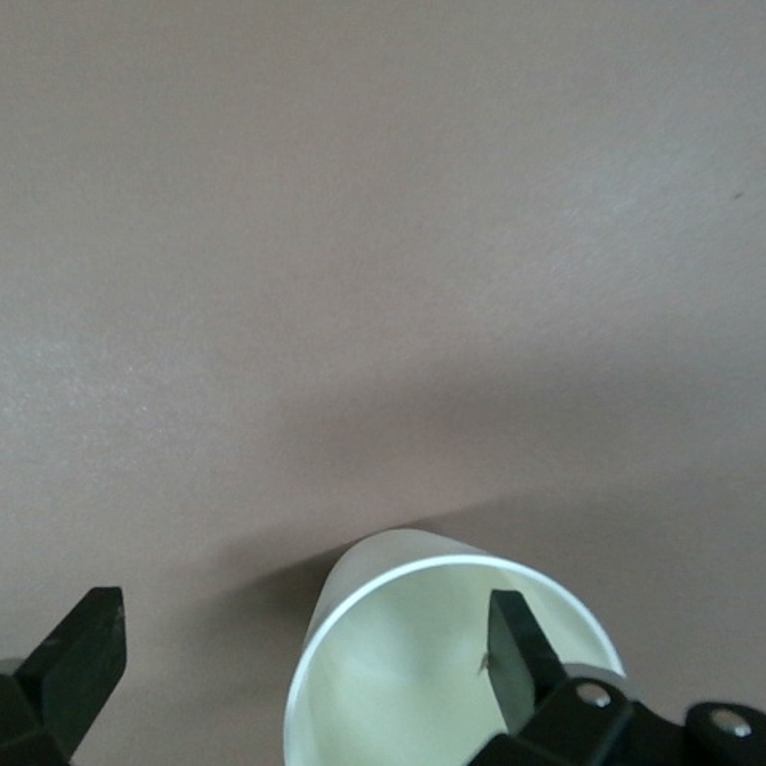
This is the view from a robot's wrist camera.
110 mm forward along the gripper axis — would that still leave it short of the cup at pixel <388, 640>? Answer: No.
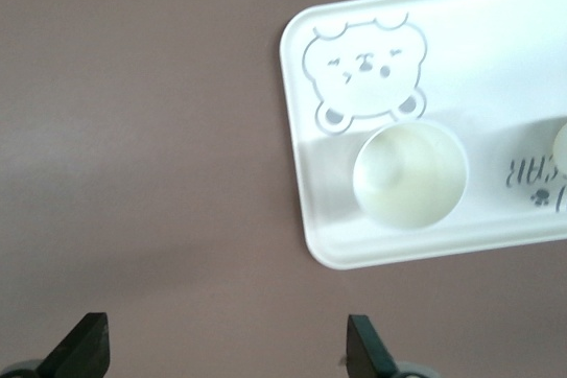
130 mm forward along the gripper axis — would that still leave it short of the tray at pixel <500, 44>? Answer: Yes.
